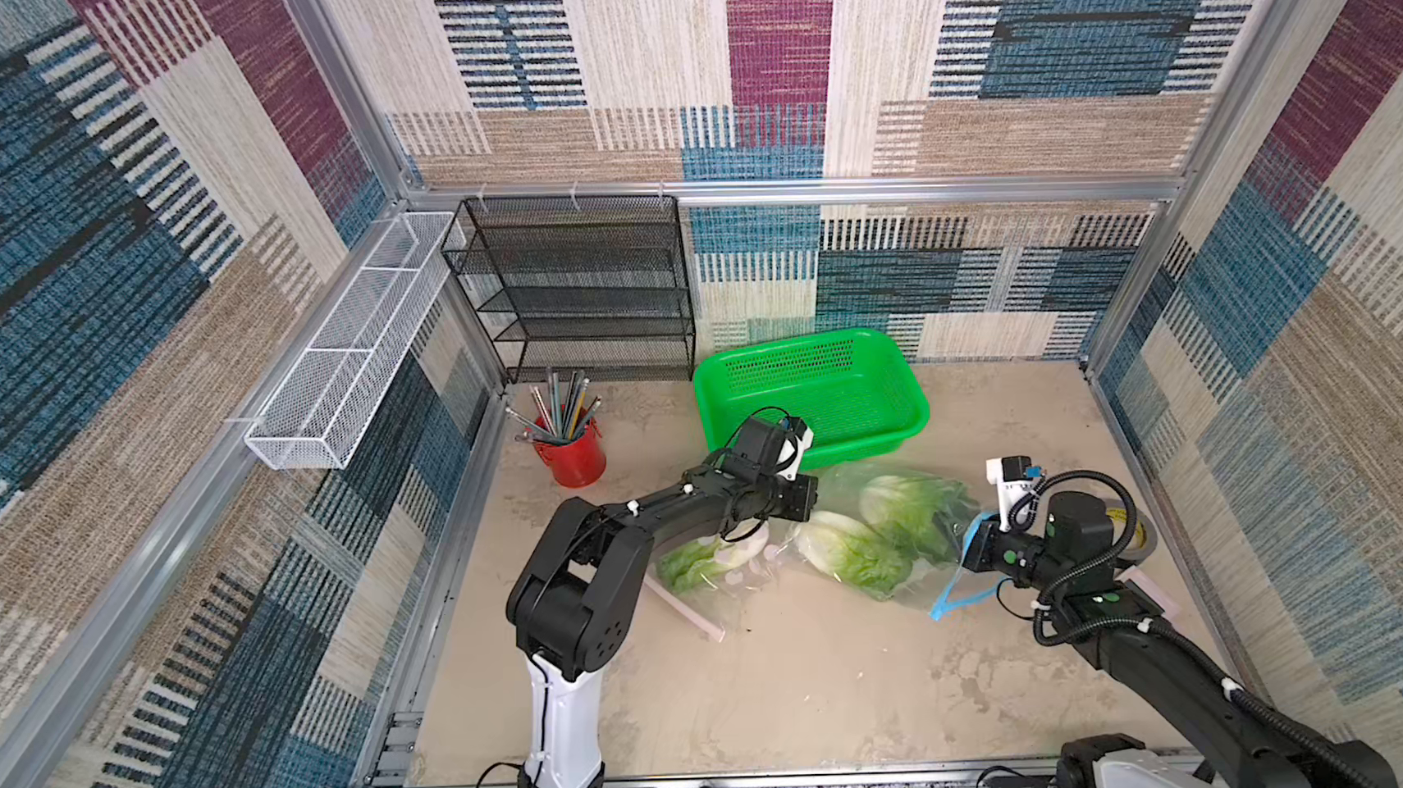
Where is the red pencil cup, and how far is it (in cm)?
(578, 462), 106.0 cm
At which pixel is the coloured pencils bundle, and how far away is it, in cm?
(573, 417), 102.4 cm
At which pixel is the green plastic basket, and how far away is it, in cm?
(850, 391), 119.0 cm
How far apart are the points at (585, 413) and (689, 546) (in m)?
0.294
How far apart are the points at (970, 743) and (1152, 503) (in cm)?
56.4
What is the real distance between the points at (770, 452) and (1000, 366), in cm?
65.0
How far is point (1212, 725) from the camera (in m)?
0.488
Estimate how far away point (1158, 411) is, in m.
1.076
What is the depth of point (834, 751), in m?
0.805
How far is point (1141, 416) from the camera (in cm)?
111.8
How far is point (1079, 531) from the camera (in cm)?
64.4
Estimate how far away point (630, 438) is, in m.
1.140
